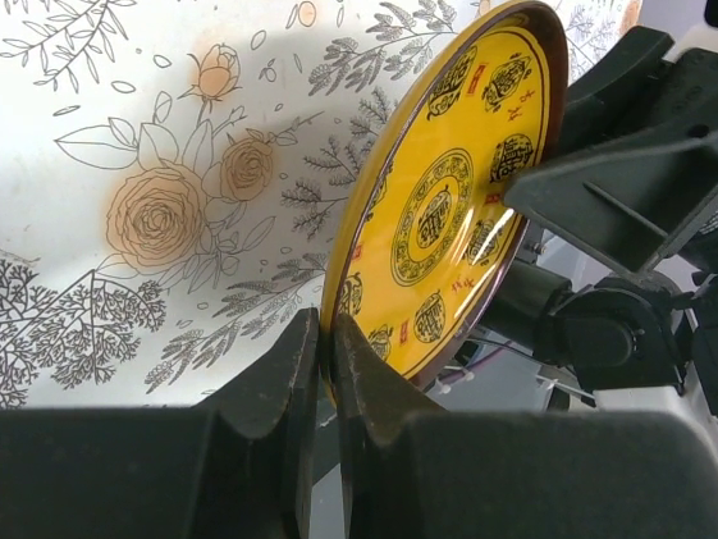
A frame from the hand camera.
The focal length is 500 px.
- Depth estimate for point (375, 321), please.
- 0.194 m
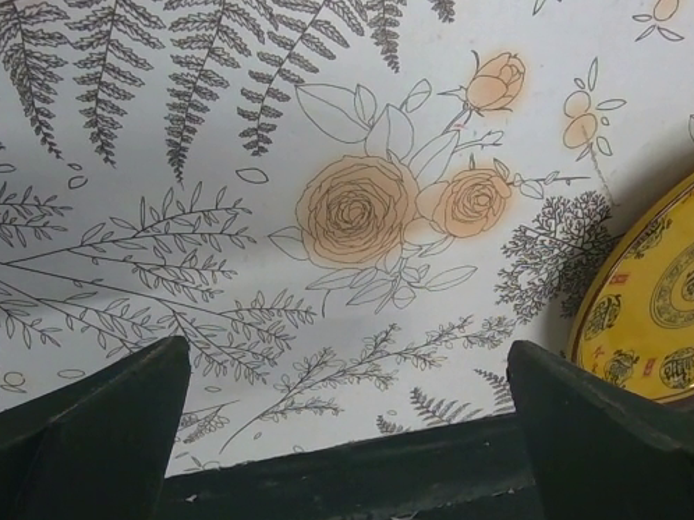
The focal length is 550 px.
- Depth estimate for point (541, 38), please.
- 0.161 m
